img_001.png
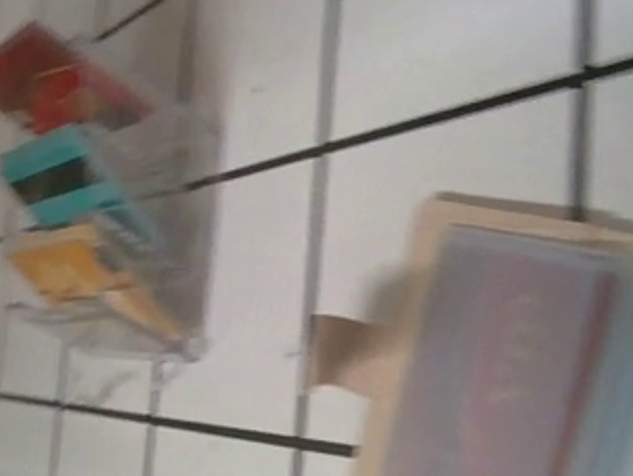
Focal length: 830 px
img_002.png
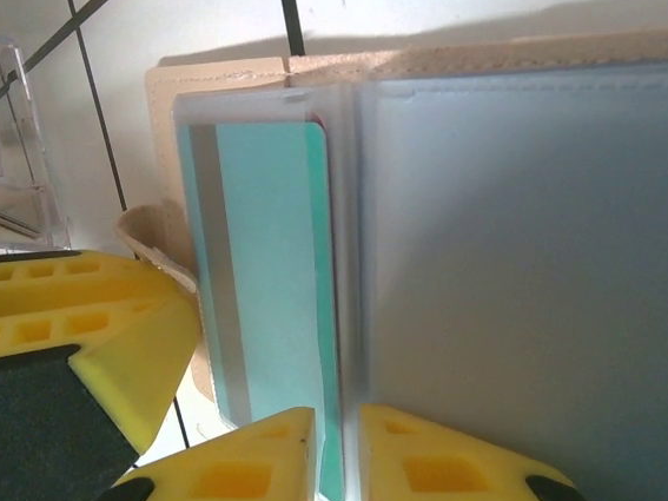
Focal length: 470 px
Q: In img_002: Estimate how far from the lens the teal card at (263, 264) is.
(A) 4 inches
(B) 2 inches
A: (A) 4 inches
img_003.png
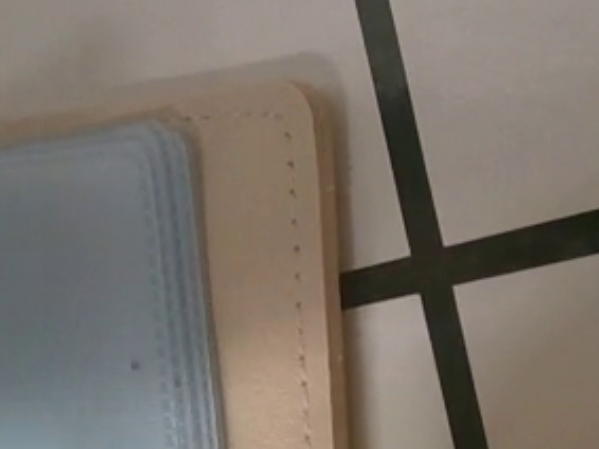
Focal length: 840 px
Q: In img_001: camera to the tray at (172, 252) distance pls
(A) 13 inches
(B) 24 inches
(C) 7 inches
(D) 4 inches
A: (A) 13 inches
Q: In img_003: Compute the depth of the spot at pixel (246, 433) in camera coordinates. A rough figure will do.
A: 4 inches.
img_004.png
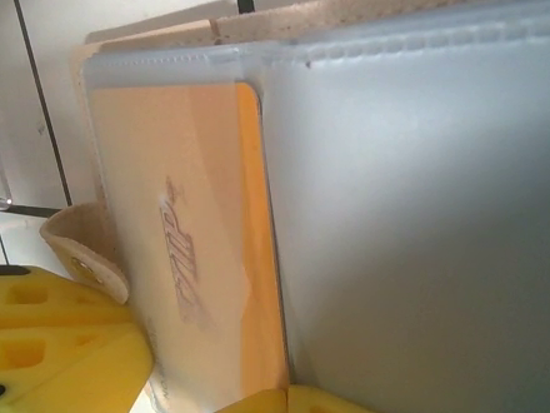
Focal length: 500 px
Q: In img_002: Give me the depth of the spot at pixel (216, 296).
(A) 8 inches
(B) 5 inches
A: (B) 5 inches
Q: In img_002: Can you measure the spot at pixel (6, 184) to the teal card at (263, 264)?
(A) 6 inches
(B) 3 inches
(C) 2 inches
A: (A) 6 inches
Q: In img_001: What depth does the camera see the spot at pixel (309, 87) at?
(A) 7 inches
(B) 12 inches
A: (B) 12 inches
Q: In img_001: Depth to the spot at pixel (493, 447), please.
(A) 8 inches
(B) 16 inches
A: (A) 8 inches
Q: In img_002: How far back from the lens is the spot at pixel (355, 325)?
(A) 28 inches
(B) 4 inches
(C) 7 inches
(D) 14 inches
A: (B) 4 inches
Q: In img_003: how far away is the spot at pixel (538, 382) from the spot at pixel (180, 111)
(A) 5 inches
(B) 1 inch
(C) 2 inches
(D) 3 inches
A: (C) 2 inches
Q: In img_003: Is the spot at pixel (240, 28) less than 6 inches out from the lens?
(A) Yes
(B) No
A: (A) Yes
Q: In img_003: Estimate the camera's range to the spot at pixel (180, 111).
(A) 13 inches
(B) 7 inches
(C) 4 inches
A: (C) 4 inches
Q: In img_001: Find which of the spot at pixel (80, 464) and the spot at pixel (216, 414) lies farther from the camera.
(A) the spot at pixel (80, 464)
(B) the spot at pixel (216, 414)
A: (A) the spot at pixel (80, 464)
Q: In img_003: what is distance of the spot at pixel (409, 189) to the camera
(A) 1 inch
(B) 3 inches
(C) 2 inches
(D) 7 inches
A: (B) 3 inches
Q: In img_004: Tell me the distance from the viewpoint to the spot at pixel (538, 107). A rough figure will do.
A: 2 inches.
